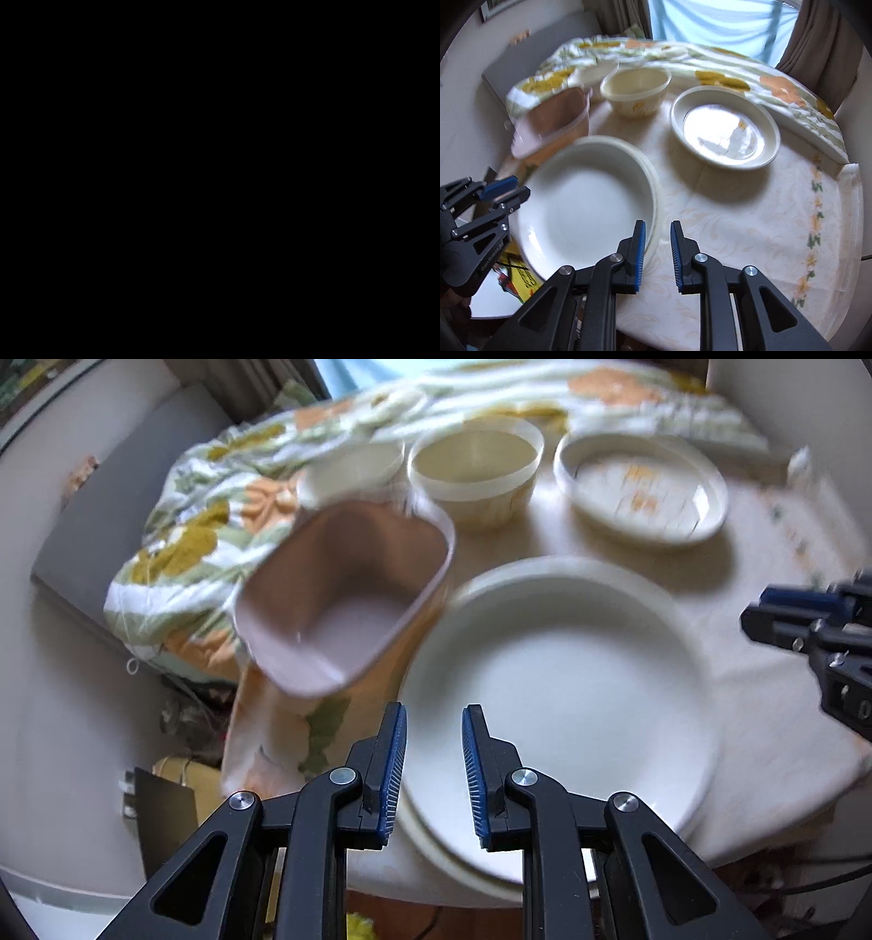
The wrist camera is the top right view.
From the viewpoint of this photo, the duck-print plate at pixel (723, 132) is 9.5 in away.
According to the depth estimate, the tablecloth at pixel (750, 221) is 7.1 in from the camera.
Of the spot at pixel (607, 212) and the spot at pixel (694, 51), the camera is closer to the spot at pixel (607, 212).
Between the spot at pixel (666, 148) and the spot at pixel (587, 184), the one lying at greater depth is the spot at pixel (666, 148).
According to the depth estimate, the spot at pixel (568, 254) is 6.3 in from the camera.
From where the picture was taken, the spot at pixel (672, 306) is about 5.7 in away.
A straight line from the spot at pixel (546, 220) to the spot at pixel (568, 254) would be 2.1 in long.
